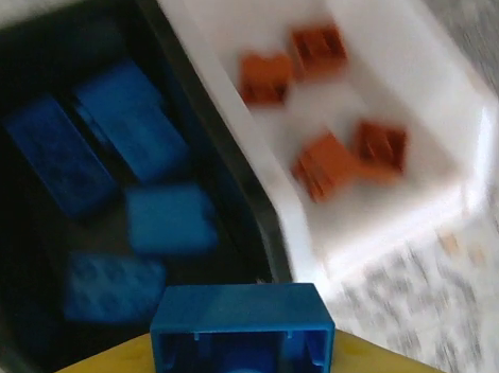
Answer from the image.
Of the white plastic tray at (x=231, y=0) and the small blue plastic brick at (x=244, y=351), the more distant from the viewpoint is the white plastic tray.
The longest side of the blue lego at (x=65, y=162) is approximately 7.2 cm.
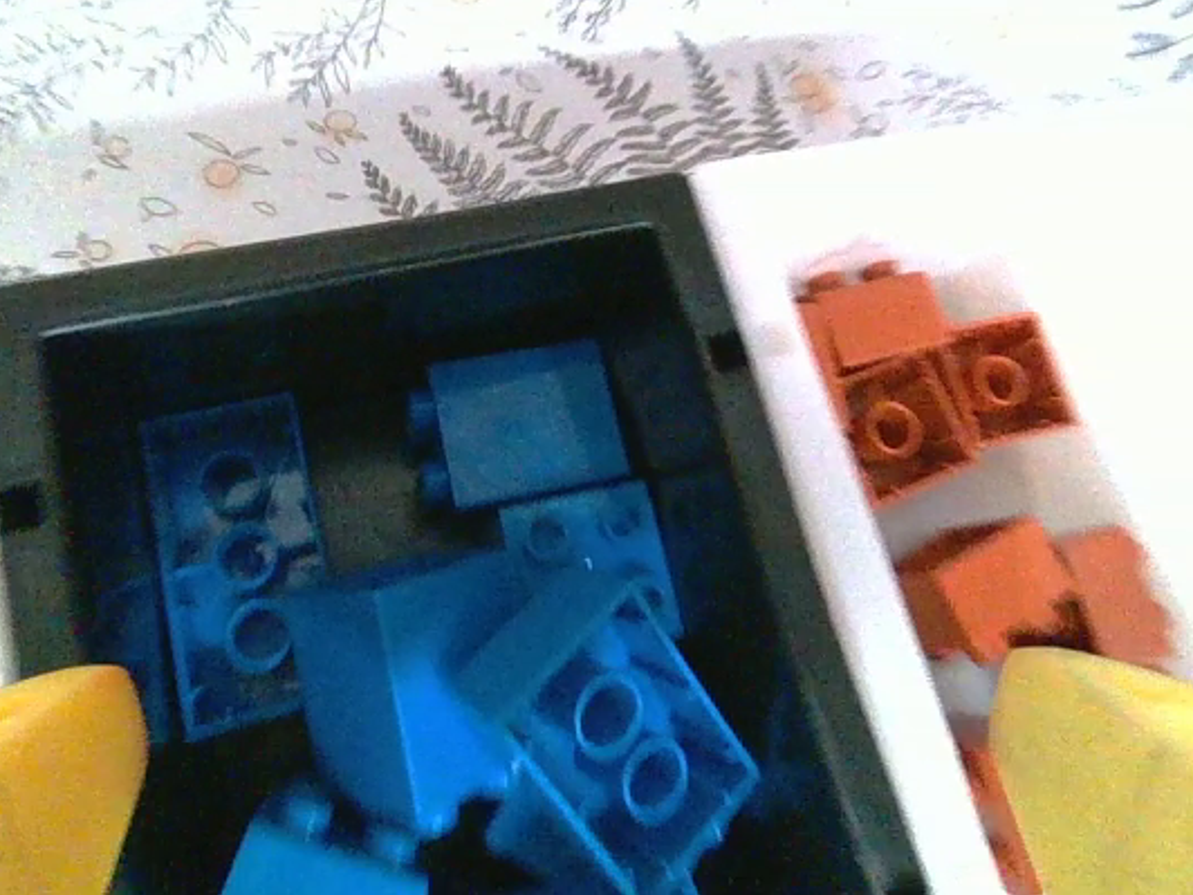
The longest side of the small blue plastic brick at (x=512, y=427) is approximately 4.4 cm.
